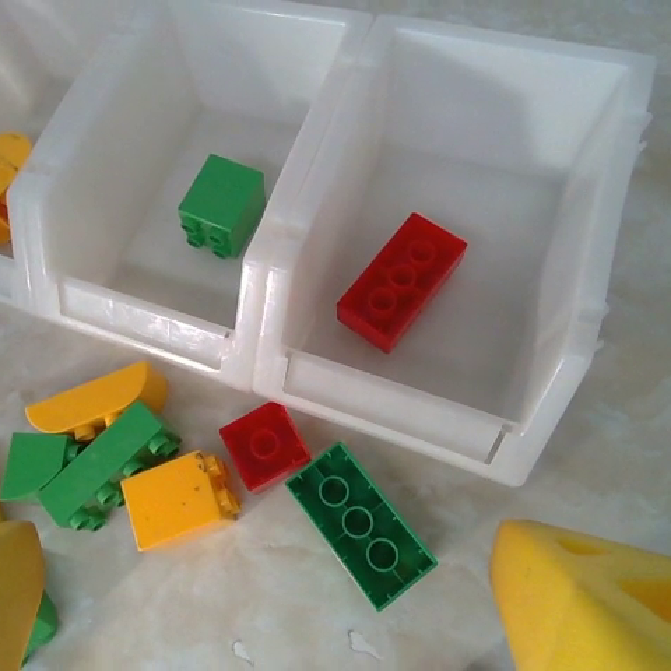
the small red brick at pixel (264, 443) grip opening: 3 cm.
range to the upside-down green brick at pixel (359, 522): 23 cm.
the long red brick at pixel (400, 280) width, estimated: 3 cm.
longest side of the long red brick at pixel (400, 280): 7 cm.
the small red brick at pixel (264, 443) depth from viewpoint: 25 cm.
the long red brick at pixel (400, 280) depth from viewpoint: 27 cm.
